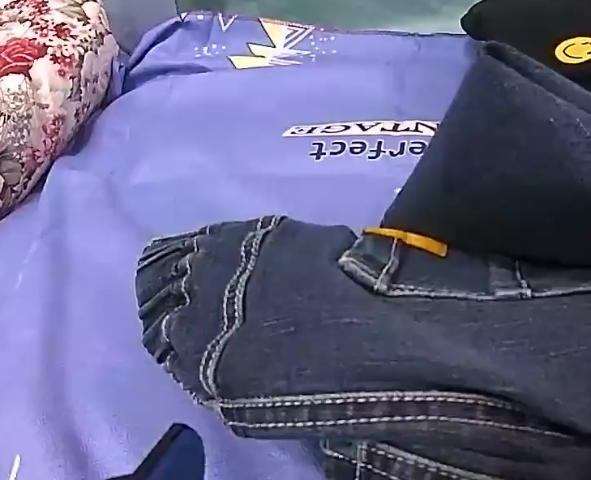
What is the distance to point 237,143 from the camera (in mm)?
408

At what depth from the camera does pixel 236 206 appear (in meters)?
0.346

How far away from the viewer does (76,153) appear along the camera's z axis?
1.628ft

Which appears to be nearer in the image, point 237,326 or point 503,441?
point 503,441

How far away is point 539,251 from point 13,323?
306 mm

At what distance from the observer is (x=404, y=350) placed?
124 mm

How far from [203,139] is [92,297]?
0.185 m

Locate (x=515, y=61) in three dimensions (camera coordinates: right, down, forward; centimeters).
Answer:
(6.3, -5.5, 13.3)

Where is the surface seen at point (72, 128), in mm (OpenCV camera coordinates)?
(-256, -127, 516)

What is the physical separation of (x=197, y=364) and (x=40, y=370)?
155 millimetres

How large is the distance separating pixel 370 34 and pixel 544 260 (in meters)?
0.478

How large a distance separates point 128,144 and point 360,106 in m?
0.222

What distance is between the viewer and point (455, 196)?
15.6 cm

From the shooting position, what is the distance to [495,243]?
15.4 cm

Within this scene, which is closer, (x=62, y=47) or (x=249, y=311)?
(x=249, y=311)

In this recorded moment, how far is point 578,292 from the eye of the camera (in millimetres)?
132

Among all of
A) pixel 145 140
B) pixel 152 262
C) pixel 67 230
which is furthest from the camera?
pixel 145 140

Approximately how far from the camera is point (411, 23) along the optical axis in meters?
0.555

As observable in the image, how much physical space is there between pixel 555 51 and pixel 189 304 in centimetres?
30.5

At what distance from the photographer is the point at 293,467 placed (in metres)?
0.182

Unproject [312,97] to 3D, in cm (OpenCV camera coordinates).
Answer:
(1.2, -13.1, 45.0)

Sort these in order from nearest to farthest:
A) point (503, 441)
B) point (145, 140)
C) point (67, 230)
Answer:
point (503, 441), point (67, 230), point (145, 140)

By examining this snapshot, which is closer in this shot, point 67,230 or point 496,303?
point 496,303
